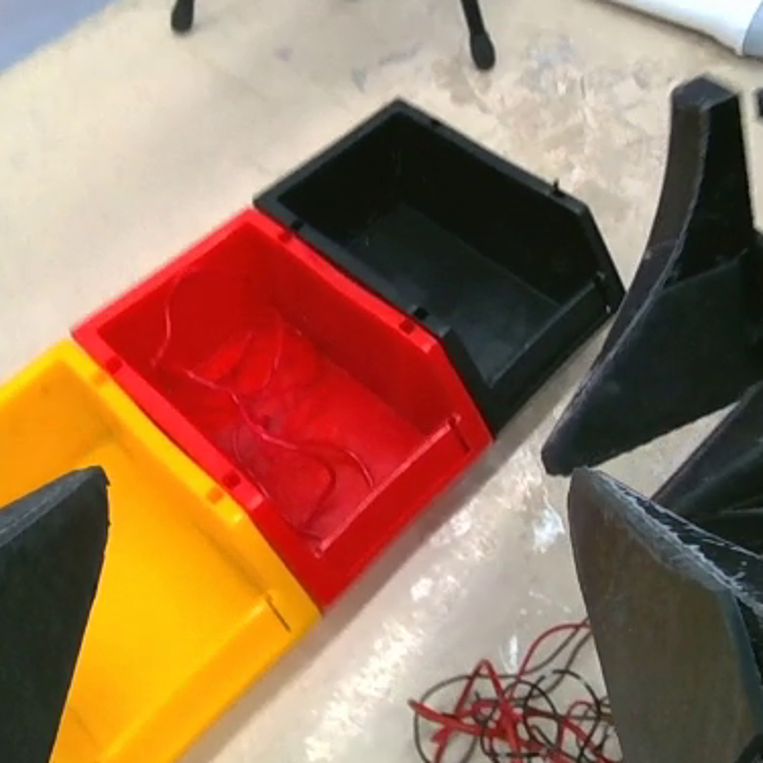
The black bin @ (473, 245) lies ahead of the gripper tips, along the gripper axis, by twelve inches.
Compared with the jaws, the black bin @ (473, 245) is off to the right.
